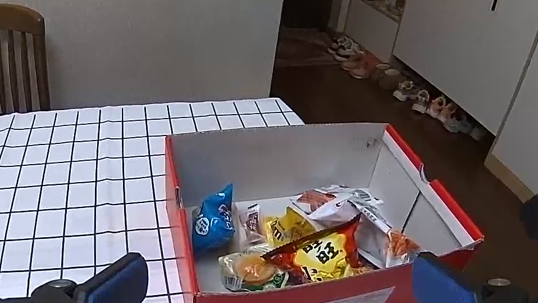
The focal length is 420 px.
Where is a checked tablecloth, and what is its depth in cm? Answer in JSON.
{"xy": [4, 175], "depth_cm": 50.1}
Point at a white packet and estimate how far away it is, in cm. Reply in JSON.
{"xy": [341, 206], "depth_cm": 43.0}
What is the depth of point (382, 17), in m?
2.768
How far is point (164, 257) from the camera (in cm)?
45.0
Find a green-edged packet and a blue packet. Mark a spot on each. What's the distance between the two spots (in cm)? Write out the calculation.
Green-edged packet: pixel (251, 271), depth ≈ 41.3 cm
Blue packet: pixel (213, 220), depth ≈ 43.6 cm
Gap in the image plane ≈ 6.3 cm
Depth gap = 43.6 - 41.3 = 2.3 cm
Total distance = sqrt(gap in the image plane^2 + depth gap^2) = sqrt(6.3^2 + 2.3^2) = 6.7 cm
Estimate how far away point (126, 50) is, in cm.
128.5
